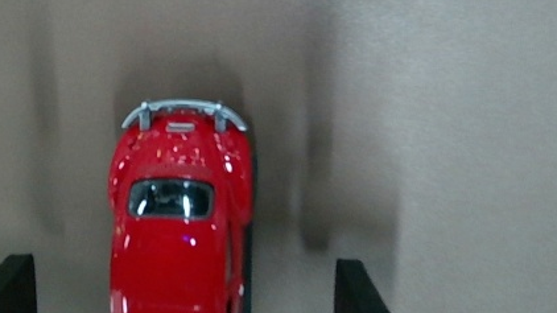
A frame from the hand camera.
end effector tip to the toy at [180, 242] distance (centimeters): 3.3
